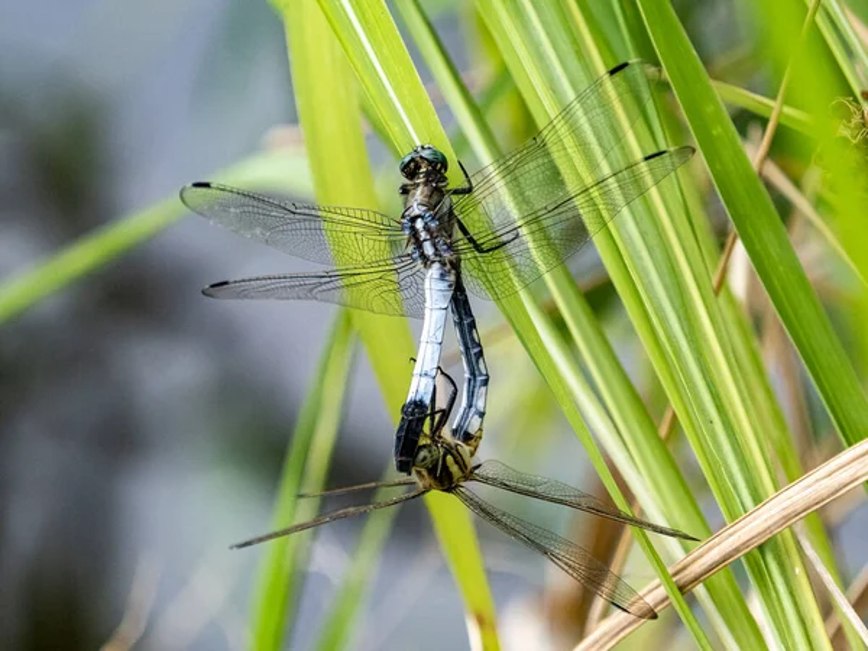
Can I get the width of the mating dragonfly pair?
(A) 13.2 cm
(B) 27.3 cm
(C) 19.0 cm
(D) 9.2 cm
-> (D) 9.2 cm
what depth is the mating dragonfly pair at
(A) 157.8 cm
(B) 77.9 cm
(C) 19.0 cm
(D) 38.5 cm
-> (C) 19.0 cm
